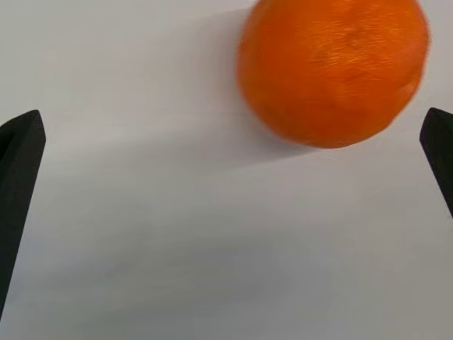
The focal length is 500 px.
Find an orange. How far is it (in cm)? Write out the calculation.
Position in the image: (334, 43)
Endpoints: (242, 33), (422, 72)
Size in the image = sqrt((422 - 242)^2 + (72 - 33)^2) = 184 px
Actual size ≈ 6.7 cm
Depth = focal length * actual size / size in the image = 500 * 6.7 / 184 = 18.2 cm
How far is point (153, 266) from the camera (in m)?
0.240
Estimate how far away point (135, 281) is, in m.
0.239
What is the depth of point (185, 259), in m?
0.240
